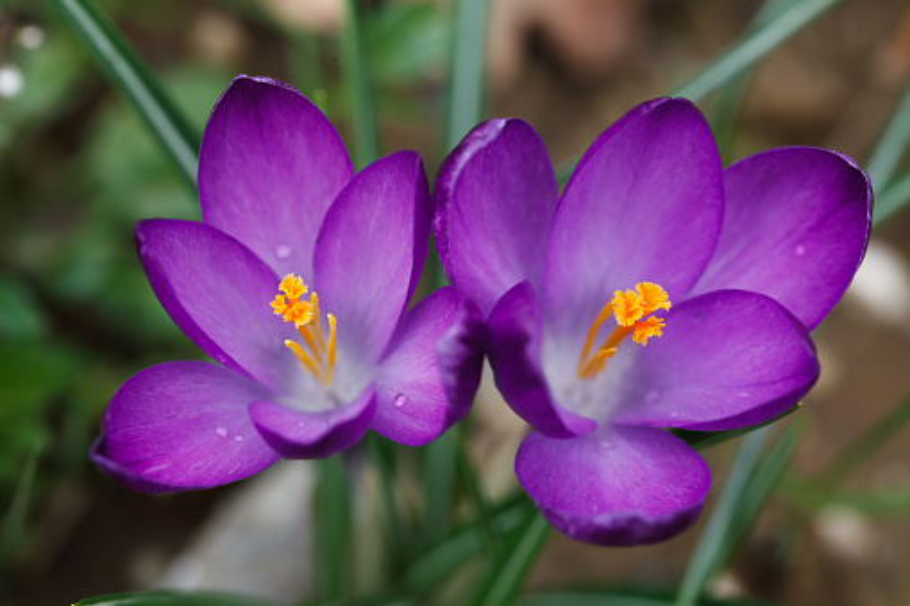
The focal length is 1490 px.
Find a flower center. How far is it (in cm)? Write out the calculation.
Location: (306, 328)
Edges: (285, 276), (329, 385)
Size in pixels = √((329 − 285)² + (385 − 276)²) = 118 px
True size ≈ 1.8 cm
Distance from the camera = focal length × true size / size in pixels = 1490 × 1.8 / 118 = 22.7 cm
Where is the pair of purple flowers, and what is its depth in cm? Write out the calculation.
Location: (521, 297)
Edges: (172, 313), (848, 281)
Size in pixels = √((848 − 172)² + (313 − 281)²) = 677 px
True size ≈ 9.7 cm
Distance from the camera = focal length × true size / size in pixels = 1490 × 9.7 / 677 = 21.3 cm
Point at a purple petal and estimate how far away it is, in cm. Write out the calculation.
Location: (635, 217)
Edges: (555, 331), (703, 118)
Size in pixels = √((703 − 555)² + (331 − 118)²) = 259 px
True size ≈ 3.8 cm
Distance from the camera = focal length × true size / size in pixels = 1490 × 3.8 / 259 = 21.9 cm
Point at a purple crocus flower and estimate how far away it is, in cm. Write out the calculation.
Location: (646, 299)
Edges: (535, 503), (714, 142)
Size in pixels = √((714 − 535)² + (503 − 142)²) = 403 px
True size ≈ 5.8 cm
Distance from the camera = focal length × true size / size in pixels = 1490 × 5.8 / 403 = 21.4 cm
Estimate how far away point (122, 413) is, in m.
0.20
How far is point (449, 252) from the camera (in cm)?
20.0
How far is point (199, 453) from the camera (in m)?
0.20
